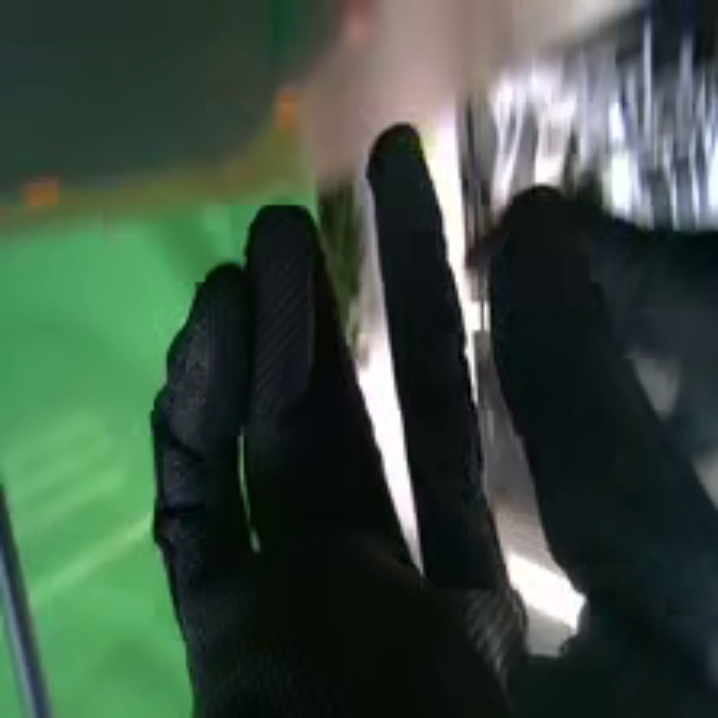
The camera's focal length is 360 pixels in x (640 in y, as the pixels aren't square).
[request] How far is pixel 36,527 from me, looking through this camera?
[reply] 926 millimeters.
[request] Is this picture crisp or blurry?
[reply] Blurry, especially the background
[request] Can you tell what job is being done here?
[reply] Not clear; possibly reaching for something
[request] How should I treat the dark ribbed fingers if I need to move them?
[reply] Move them gently, without forcing them
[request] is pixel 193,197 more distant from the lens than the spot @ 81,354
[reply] No.
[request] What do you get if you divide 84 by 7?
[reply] Dividing 84 by 7 gives 12.
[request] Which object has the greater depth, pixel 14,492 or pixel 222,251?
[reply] Pixel 222,251.
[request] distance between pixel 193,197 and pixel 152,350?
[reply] 817 millimeters.
